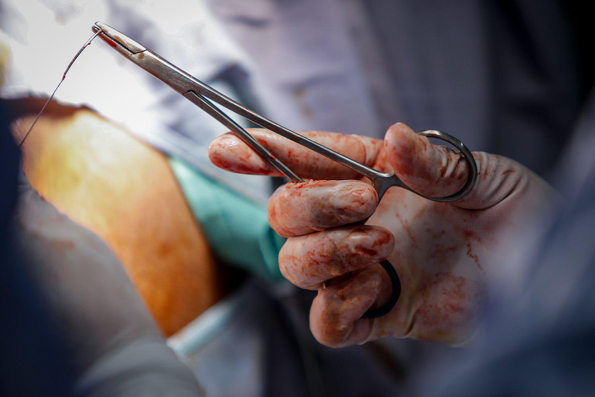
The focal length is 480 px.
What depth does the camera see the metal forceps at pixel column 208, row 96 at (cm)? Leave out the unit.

20.1

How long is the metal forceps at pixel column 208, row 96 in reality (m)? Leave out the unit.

0.170

